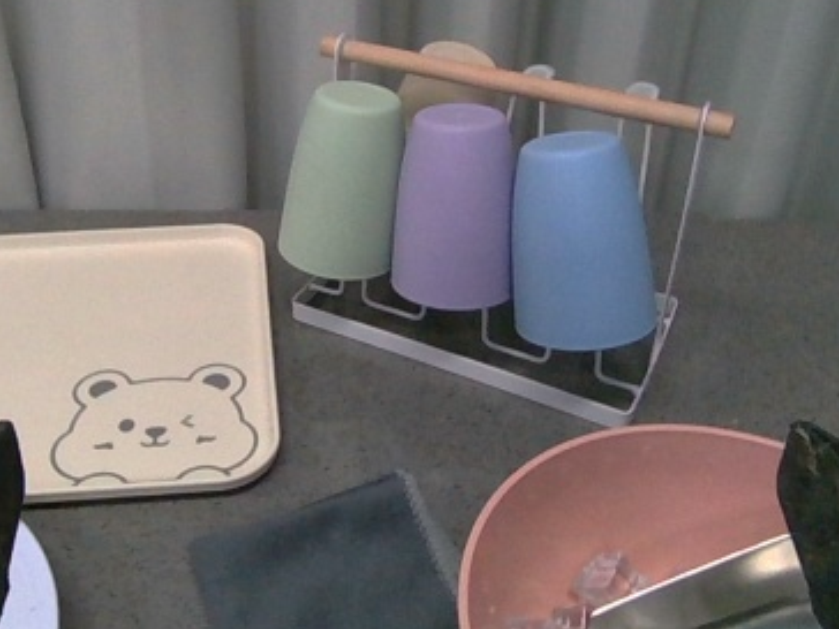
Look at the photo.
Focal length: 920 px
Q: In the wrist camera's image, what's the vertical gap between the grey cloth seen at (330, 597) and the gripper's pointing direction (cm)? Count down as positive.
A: 29.0
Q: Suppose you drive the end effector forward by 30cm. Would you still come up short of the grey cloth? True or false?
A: false
